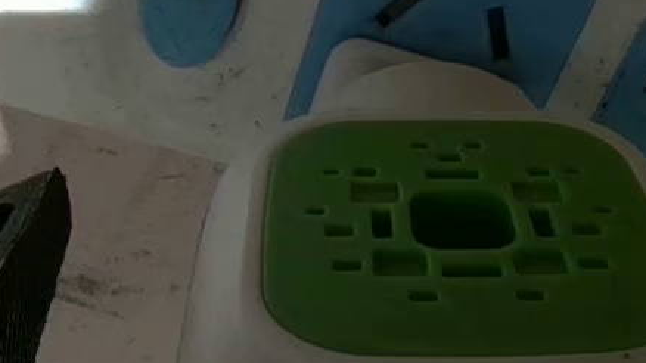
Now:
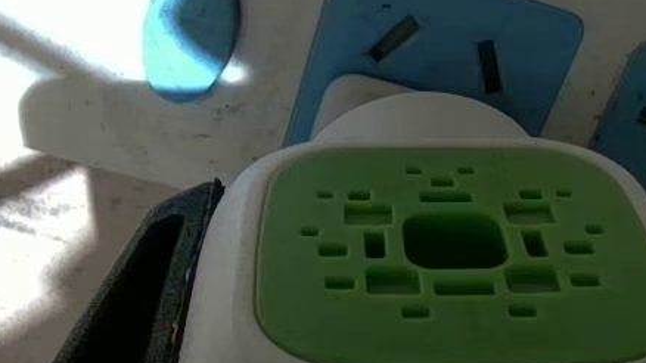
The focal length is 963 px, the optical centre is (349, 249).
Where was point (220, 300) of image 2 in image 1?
on the gripper
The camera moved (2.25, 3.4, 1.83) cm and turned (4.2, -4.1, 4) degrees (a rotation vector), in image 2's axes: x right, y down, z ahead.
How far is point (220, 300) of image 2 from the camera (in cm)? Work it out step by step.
Match in image 1: it moves with the camera, so can't triangulate
Depth by eye ≈ 8.2 cm
